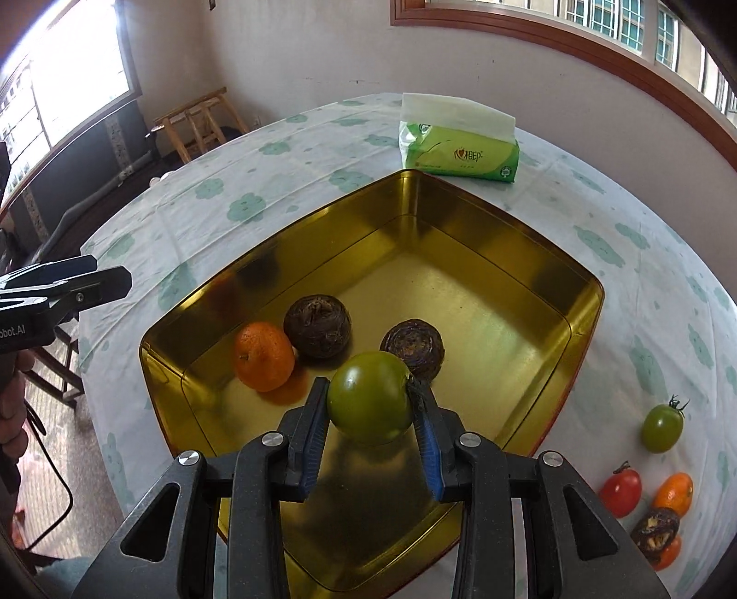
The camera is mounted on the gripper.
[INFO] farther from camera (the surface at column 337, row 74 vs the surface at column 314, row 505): the surface at column 337, row 74
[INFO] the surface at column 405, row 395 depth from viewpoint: 101 mm
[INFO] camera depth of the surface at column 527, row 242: 167 mm
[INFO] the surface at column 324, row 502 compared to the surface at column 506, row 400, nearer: the surface at column 324, row 502
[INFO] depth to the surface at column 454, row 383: 158 mm
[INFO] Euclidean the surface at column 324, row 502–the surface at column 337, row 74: 1351 mm
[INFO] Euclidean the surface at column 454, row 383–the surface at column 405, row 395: 69 mm
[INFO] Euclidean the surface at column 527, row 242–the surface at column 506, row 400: 105 mm
